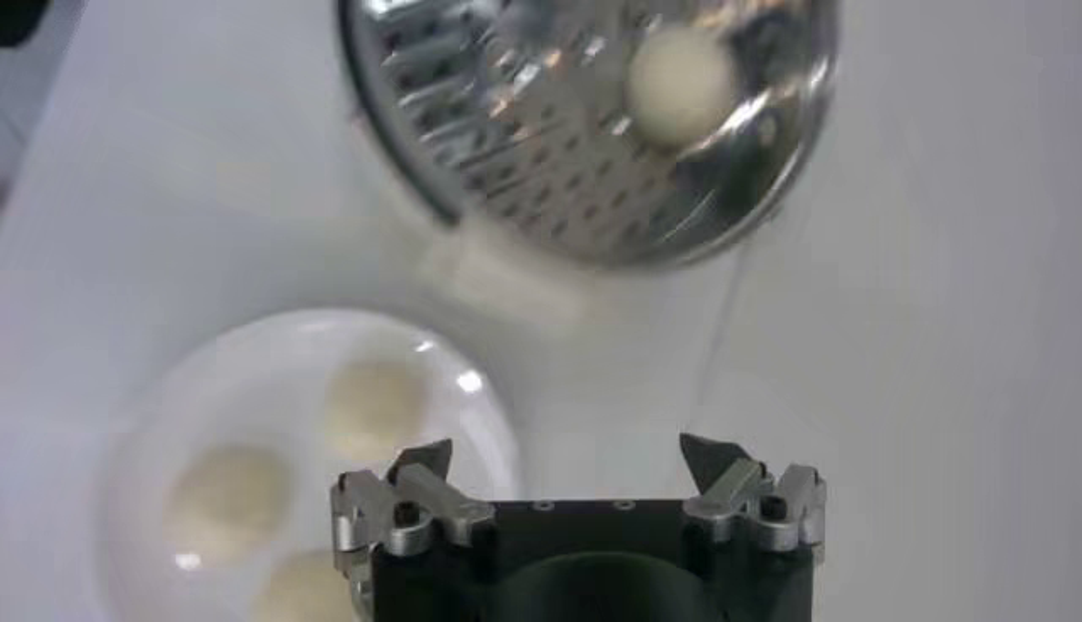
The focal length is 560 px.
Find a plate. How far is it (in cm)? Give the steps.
Pixel: (203, 389)
Endpoints: (107, 465), (514, 465)
Size in the image = 514 - 107 = 407 px
Real size: about 30.2 cm
Distance = focal length * real size / size in the image = 560 * 30.2 / 407 = 41.6 cm
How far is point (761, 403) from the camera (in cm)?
62.2
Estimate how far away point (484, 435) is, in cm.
48.7
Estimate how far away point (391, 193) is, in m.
0.46
